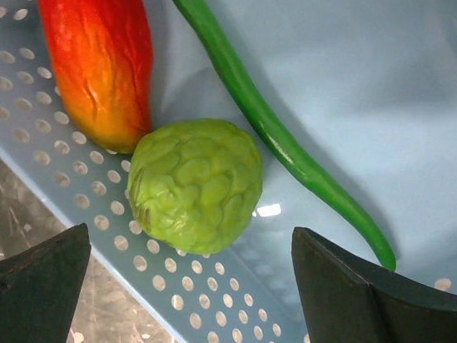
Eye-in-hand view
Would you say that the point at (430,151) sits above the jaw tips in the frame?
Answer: yes
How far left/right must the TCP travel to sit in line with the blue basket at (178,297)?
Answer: left 9 mm
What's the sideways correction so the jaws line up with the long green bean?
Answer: right 49 mm
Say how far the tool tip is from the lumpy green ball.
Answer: about 26 mm
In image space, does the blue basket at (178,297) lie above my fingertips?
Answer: no
